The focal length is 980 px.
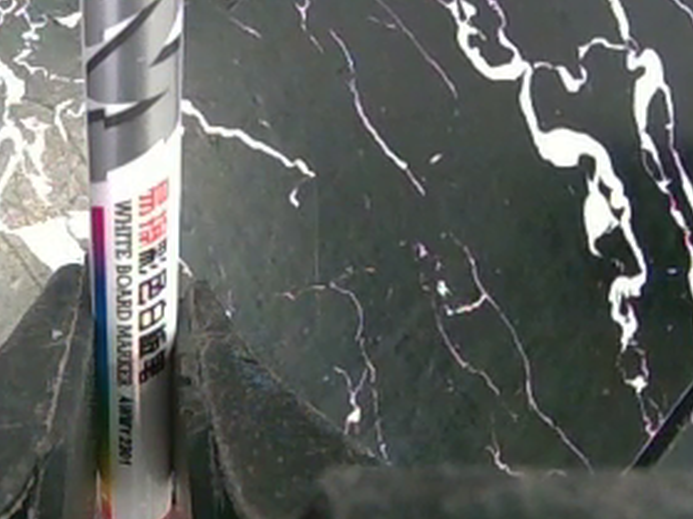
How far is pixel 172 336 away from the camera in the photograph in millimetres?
115

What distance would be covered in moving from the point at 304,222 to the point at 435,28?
6.8cm

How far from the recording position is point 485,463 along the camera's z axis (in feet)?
0.986

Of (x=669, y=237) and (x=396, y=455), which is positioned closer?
(x=396, y=455)

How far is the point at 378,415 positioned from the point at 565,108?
11.1 cm

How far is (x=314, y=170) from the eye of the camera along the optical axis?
25.0 centimetres

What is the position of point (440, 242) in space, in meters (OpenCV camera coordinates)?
(0.025, -0.005, 0.281)

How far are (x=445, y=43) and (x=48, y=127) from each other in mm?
121

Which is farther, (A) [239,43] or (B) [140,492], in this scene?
(A) [239,43]

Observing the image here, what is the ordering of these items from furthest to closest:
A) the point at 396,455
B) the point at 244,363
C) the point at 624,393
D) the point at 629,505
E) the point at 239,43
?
the point at 624,393 > the point at 396,455 > the point at 239,43 > the point at 244,363 > the point at 629,505

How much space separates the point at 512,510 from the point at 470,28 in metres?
0.258

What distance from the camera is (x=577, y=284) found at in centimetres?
32.1

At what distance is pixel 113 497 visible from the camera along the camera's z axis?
0.416 feet

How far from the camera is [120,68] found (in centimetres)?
8.8

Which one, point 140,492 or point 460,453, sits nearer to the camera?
point 140,492

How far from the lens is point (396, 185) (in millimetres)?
268

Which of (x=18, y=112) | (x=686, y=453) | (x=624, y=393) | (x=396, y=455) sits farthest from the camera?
(x=686, y=453)

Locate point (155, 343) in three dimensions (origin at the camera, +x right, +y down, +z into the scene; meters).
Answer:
(-0.022, 0.010, 0.113)

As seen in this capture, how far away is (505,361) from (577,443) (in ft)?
0.145

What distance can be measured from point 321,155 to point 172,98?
0.158m

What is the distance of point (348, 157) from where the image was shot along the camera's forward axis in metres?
0.257

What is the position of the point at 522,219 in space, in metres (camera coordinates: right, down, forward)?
(0.050, -0.012, 0.302)

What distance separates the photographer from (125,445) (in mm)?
121
